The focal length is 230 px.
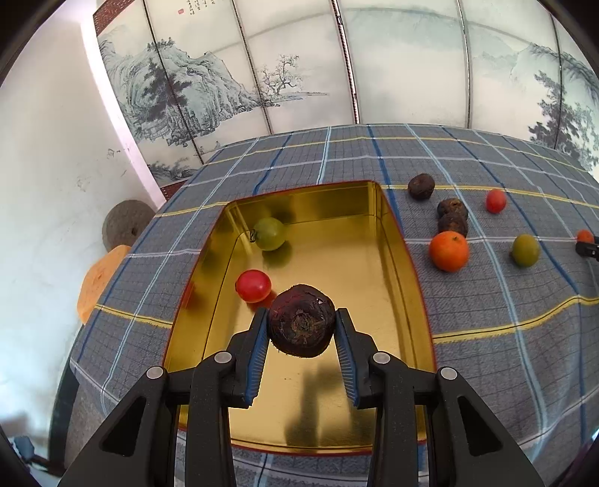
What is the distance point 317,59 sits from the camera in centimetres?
66.8

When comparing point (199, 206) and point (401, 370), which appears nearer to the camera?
point (401, 370)

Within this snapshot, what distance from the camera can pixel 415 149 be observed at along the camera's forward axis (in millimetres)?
375

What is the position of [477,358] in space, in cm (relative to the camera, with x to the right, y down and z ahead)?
(13.8, 8.1, 12.5)

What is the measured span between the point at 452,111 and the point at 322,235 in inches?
35.44

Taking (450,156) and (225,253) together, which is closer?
(225,253)

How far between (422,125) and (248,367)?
0.660 m

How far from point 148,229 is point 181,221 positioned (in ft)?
0.283

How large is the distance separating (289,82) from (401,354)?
3.506 feet

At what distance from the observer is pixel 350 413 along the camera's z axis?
0.419ft

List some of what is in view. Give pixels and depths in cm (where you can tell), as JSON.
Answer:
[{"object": "green tomato", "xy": [268, 233], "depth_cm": 23.4}, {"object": "dark wrinkled fruit", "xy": [301, 326], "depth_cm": 10.0}, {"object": "red tomato", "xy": [254, 286], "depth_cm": 19.4}, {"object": "green fruit", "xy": [526, 250]}, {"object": "gold tin", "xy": [393, 232], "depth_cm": 19.0}]

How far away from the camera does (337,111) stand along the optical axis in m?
0.819

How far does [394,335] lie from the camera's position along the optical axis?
161 mm

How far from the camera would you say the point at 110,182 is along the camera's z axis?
110.5 cm

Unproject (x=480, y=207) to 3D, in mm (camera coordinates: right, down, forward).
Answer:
(242, -63, 235)

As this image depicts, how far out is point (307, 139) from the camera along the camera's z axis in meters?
0.500

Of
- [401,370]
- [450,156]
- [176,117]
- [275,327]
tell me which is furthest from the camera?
[176,117]

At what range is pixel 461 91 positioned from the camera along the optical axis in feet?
1.853
